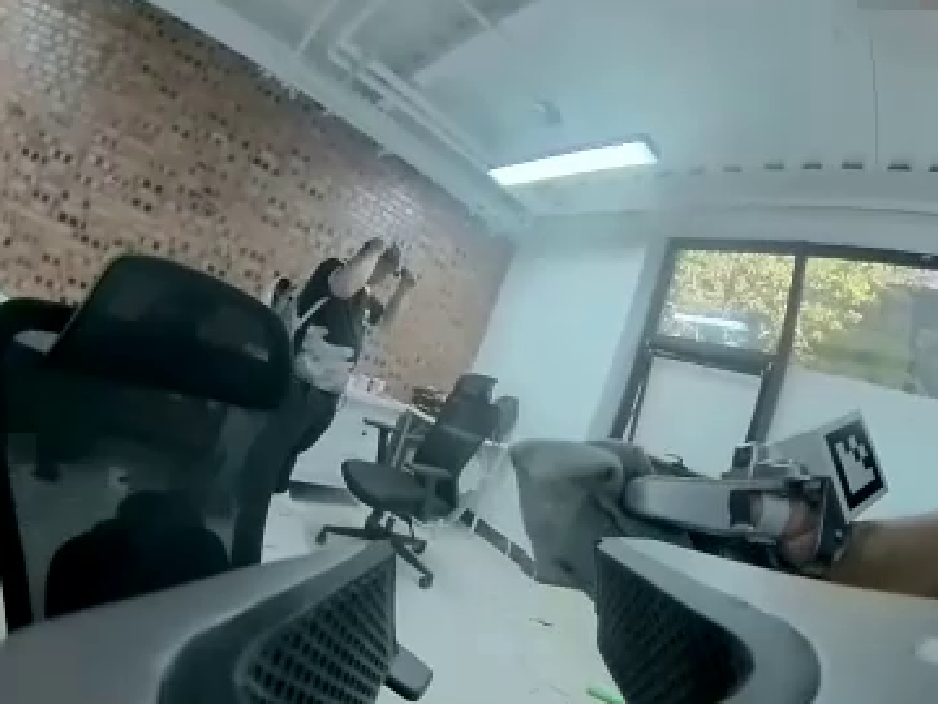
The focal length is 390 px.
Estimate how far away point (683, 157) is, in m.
2.306
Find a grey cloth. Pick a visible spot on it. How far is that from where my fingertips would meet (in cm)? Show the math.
Where the fingertips would meet: pixel (522, 534), depth ≈ 11.0 cm
Grey cloth: pixel (569, 486), depth ≈ 21.3 cm
Ahead = object depth - fingertip depth = 21.3 - 11.0 = 10.3 cm
Right of the fingertips ≈ 3.4 cm
Down from the fingertips ≈ 2.1 cm
Distance = √(ahead² + right² + down²) = √(10.3² + 3.4² + 2.1²) = 11.0 cm
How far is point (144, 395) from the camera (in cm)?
43.3
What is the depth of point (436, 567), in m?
2.110
